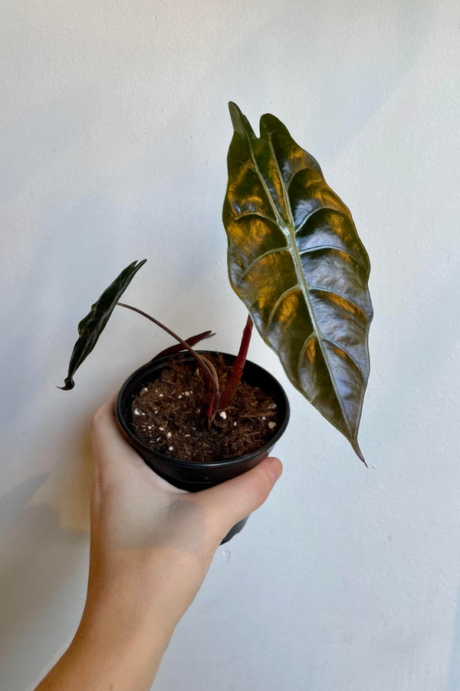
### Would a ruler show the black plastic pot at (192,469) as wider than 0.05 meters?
Yes.

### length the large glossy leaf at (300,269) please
0.189 meters.

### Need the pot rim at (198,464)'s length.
0.108 meters.

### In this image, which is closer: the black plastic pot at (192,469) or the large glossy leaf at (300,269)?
The large glossy leaf.

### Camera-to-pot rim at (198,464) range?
0.372 meters.

